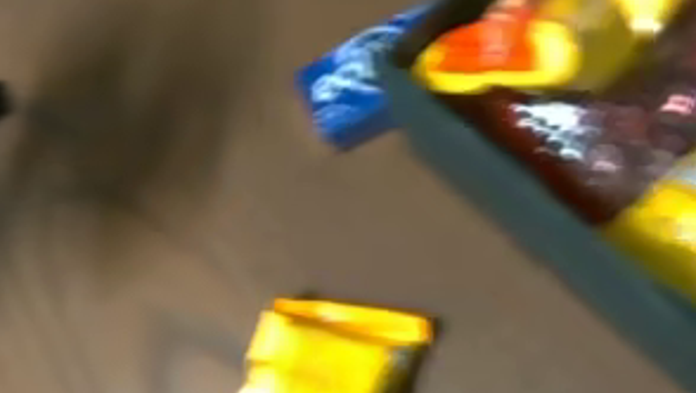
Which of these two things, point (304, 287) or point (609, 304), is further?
point (304, 287)

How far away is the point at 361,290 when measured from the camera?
0.315 metres

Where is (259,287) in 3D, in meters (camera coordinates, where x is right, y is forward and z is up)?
(-0.039, 0.329, -0.039)

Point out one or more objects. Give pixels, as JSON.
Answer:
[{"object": "container", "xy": [616, 308]}]

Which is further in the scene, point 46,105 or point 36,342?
point 46,105

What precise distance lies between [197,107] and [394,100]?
0.135 m

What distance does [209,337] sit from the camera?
1.069 ft

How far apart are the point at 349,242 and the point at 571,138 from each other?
99mm

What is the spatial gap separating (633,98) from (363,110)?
10.3 centimetres

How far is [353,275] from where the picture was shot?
1.044 feet

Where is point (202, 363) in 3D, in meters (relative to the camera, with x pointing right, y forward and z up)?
(-0.063, 0.322, -0.071)

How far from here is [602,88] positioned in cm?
27.1

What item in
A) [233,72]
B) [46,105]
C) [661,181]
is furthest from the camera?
[46,105]

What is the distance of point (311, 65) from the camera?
34.1cm

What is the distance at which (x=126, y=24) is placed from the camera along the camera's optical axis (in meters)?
0.421

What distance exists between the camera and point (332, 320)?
0.296 meters

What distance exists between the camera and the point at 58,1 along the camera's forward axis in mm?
448
